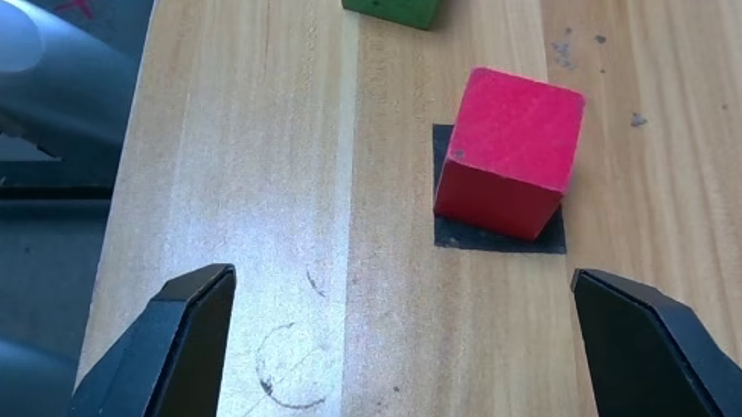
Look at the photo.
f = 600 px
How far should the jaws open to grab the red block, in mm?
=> 40 mm
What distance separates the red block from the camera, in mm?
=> 197 mm
